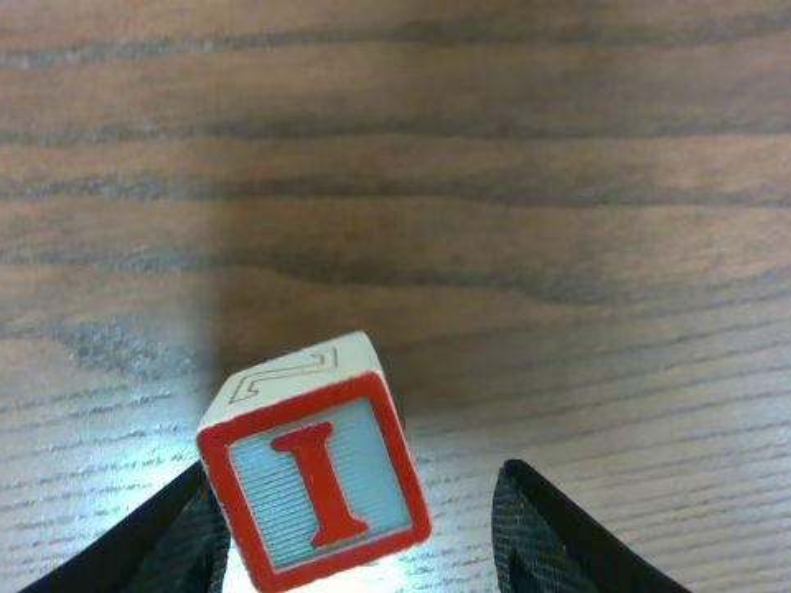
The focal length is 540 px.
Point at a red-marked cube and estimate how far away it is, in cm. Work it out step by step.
Location: (305, 453)
Endpoints: (216, 496), (400, 433)
Size in pixels = √((400 − 216)² + (496 − 433)²) = 194 px
Actual size ≈ 3.0 cm
Distance = focal length × actual size / size in pixels = 540 × 3.0 / 194 = 8.4 cm
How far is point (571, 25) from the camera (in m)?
0.105
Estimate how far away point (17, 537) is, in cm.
11.0
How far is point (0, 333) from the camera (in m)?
0.105
